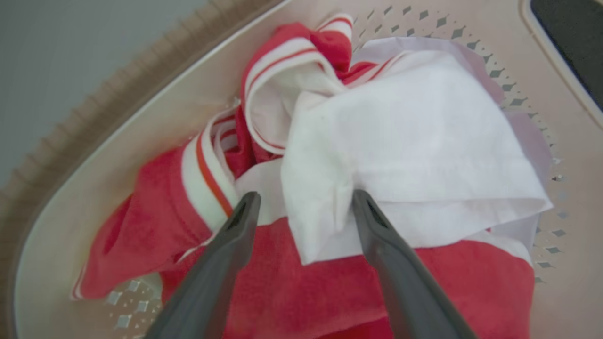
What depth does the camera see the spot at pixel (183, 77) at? Looks like 9.8 cm.
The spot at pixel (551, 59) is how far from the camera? Somewhere near 12.5 cm.
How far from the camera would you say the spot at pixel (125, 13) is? It's roughly 22.7 cm from the lens.
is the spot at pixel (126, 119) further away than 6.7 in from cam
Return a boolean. False
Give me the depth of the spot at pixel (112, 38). The spot at pixel (112, 38) sits about 22.4 cm away.
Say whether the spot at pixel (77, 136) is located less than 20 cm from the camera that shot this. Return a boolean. True
